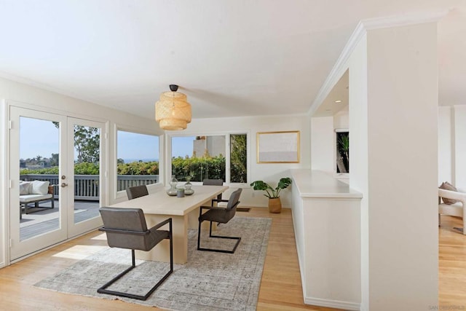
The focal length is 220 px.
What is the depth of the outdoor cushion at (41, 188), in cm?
310.2
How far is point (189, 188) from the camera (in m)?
3.262
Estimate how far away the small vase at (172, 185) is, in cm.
326.6
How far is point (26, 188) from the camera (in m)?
2.914
